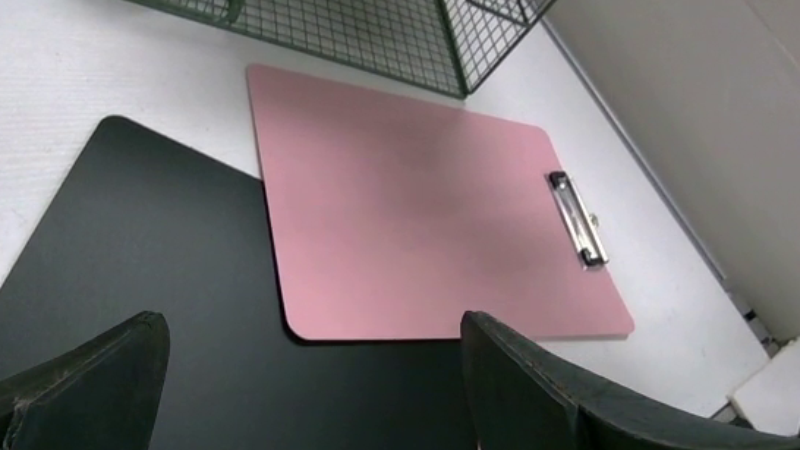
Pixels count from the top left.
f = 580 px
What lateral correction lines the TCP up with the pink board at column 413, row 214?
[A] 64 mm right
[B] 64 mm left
[A]

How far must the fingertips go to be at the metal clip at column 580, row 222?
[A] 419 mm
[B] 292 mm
[A]

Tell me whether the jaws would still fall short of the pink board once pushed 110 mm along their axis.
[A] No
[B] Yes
[B]

